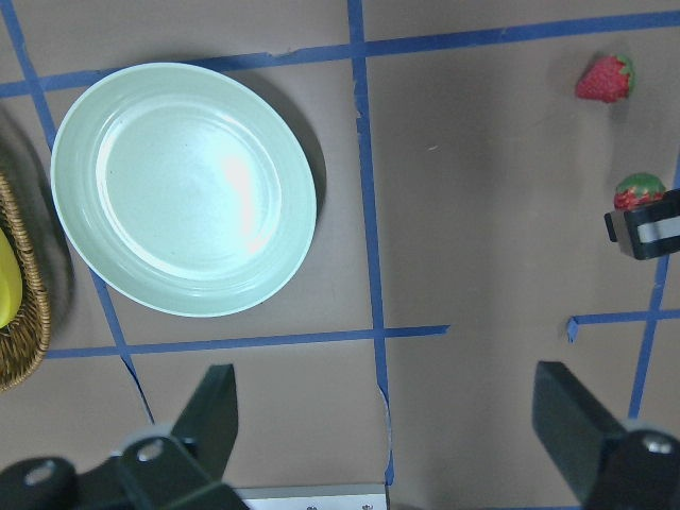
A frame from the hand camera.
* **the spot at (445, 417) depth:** 48.1 cm
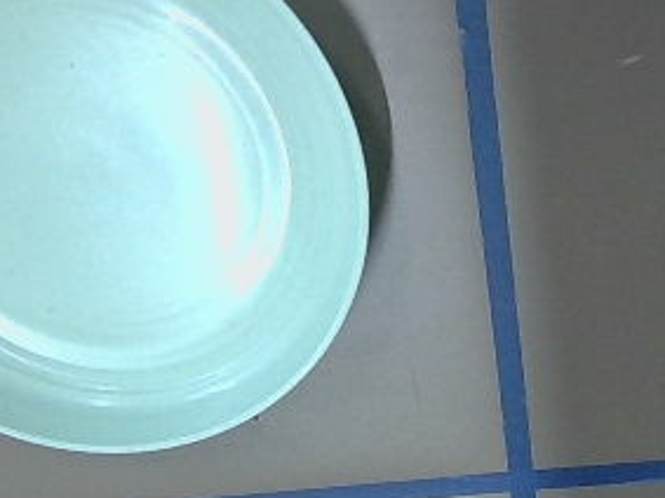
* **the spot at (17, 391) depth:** 41.7 cm
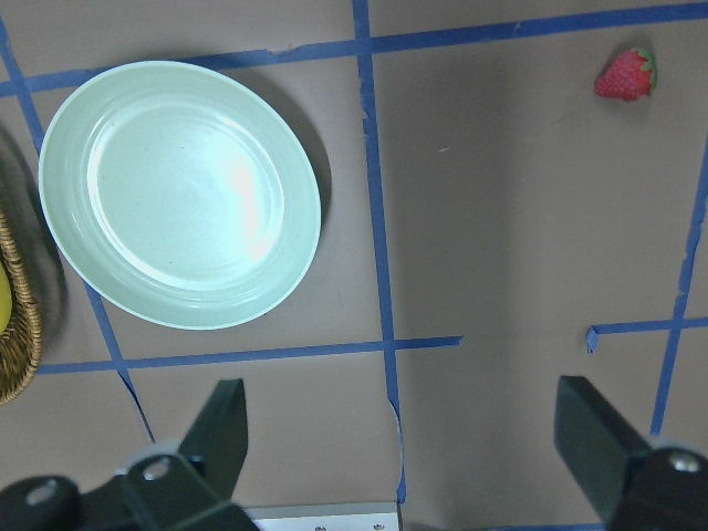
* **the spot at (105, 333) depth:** 43.9 cm
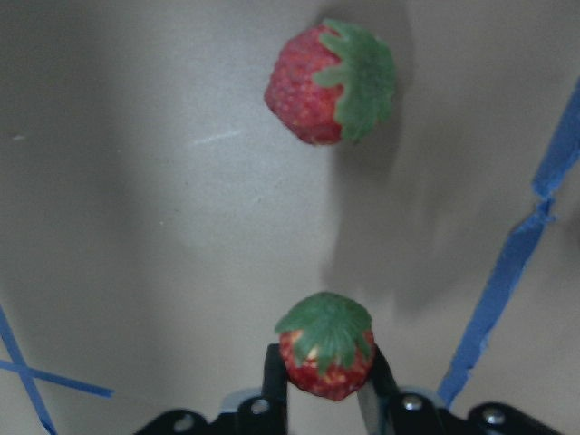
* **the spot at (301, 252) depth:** 16.1 cm
